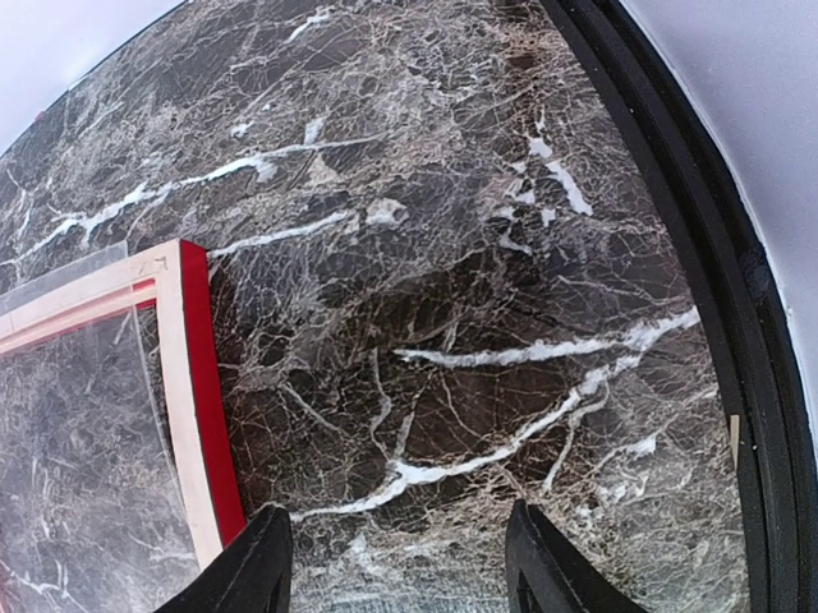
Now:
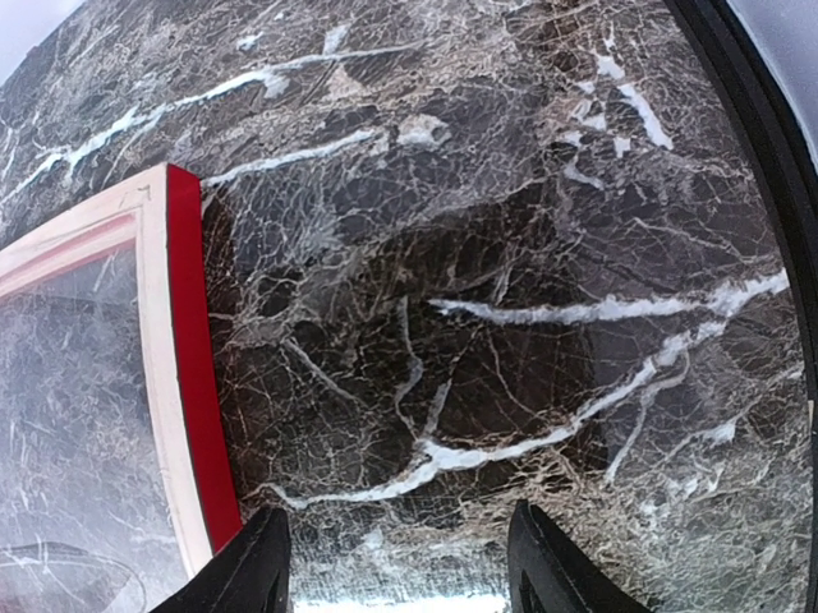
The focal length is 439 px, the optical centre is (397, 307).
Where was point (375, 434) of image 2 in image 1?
[356, 458]
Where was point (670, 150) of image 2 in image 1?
[590, 215]
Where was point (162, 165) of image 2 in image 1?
[176, 240]
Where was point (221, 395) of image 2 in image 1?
[230, 430]
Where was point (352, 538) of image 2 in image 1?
[340, 544]
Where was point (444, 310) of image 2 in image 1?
[406, 358]
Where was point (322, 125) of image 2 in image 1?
[305, 208]
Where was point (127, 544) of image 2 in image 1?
[146, 563]
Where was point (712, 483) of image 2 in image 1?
[639, 489]
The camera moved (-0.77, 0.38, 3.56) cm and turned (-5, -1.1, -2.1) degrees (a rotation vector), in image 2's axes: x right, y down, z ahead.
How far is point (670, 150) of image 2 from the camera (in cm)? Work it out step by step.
In image 1: (590, 215)
Lens distortion: too large to triangulate
Depth by eye: about 11.3 cm
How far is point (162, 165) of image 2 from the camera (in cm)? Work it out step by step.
In image 1: (176, 240)
Lens distortion: too large to triangulate
Depth by eye: about 13.6 cm
